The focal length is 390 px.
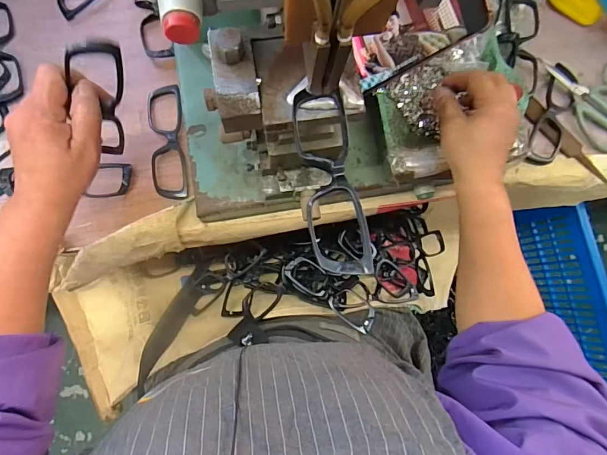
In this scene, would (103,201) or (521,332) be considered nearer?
(521,332)

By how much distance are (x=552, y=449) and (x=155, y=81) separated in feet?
1.707

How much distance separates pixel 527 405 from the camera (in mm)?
290

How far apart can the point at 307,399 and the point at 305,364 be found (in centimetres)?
3.9

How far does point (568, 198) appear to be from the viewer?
599 mm

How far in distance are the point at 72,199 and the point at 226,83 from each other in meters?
0.160

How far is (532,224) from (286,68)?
935mm

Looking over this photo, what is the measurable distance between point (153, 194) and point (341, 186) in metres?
0.275

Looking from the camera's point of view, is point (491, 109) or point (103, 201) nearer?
point (491, 109)

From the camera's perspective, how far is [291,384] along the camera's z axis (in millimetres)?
272

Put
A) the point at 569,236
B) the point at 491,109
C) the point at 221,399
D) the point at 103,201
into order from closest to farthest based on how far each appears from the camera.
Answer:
1. the point at 221,399
2. the point at 491,109
3. the point at 103,201
4. the point at 569,236

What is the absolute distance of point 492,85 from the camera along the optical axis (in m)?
0.365

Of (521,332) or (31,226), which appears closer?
(31,226)

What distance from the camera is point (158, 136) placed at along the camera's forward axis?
460mm

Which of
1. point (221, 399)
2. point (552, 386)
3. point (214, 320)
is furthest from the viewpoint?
point (214, 320)

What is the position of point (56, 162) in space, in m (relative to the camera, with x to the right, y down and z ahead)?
(-0.189, -0.050, 0.289)

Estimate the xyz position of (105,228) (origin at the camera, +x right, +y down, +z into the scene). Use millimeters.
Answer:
(-229, 2, 440)

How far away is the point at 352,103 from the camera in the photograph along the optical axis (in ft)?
0.947

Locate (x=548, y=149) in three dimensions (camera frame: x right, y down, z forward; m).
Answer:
(0.301, -0.096, 0.491)

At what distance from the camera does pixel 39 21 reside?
47.4cm

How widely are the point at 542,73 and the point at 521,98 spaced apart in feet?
0.365

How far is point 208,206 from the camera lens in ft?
1.364

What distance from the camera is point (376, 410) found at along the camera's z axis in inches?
9.61
